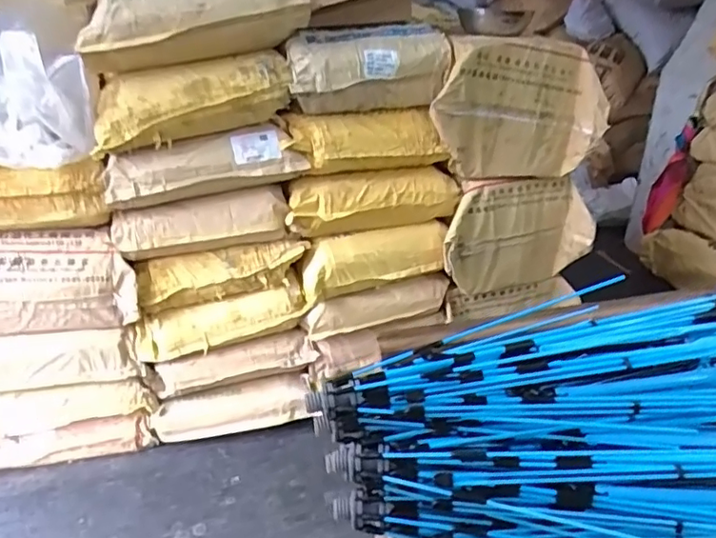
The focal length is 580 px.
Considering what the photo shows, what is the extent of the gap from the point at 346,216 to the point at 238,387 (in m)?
0.51

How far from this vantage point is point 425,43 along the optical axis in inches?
49.12

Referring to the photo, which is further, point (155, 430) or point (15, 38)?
point (155, 430)

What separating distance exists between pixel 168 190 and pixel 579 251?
102.4 centimetres

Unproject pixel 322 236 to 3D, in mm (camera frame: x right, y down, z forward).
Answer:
(-86, -78, 1389)

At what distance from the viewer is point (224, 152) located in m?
1.23

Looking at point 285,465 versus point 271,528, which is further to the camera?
point 285,465

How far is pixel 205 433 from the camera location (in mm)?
1452

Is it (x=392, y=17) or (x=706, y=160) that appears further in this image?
(x=706, y=160)

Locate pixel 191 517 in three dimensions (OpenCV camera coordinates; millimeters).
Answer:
(-369, 552, 1285)

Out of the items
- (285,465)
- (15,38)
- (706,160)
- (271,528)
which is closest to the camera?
(15,38)

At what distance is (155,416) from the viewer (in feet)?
4.63

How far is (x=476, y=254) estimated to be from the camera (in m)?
1.45

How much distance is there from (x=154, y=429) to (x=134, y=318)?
0.974 feet

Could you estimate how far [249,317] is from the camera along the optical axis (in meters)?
1.40

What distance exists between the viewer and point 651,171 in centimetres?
214.2

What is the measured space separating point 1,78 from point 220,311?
653 mm

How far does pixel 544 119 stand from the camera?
1.33 meters

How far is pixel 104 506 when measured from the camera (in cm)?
130.4

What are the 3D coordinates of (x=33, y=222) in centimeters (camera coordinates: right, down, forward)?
(-67.6, -9.7, 120.8)

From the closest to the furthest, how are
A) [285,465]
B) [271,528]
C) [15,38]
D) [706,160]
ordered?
[15,38] < [271,528] < [285,465] < [706,160]

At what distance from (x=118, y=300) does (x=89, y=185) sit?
269 millimetres

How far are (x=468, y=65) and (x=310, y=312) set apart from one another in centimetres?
67.6
